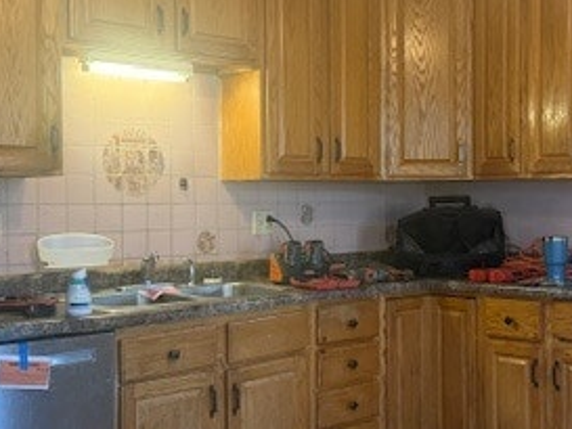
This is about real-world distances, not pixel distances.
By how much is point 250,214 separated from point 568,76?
1499 mm

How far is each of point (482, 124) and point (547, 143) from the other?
0.38m

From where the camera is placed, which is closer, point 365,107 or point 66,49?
point 66,49

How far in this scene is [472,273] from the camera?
3.87 m

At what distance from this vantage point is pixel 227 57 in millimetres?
3653

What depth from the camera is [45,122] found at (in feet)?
10.5

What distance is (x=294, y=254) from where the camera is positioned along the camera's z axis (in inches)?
157

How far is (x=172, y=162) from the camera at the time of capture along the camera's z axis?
12.6 ft

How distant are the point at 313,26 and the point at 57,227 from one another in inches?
53.1

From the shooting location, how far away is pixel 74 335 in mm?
2914

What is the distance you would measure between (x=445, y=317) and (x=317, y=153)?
2.95 ft

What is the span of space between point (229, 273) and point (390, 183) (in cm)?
107

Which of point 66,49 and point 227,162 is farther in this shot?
point 227,162

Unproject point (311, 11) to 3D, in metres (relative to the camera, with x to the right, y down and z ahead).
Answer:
(0.11, -0.87, 3.92)

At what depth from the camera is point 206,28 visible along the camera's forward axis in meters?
3.59

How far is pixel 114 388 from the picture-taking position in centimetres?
301

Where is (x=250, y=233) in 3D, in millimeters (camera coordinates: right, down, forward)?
(-150, 83, 4084)

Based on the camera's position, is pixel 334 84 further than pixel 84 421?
Yes

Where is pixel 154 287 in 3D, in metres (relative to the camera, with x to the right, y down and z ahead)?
(-0.50, 0.28, 3.58)

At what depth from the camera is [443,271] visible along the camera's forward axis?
4007mm

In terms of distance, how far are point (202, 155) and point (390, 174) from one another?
846mm
